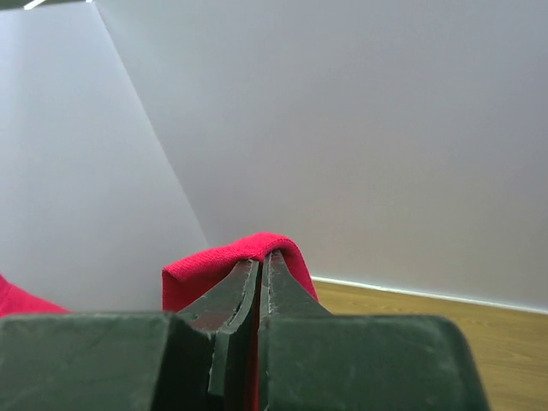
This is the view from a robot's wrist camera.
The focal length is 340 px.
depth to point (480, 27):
22.0 inches
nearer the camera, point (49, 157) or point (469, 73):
point (469, 73)
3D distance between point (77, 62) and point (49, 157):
10.2 inches
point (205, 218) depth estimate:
46.7 inches
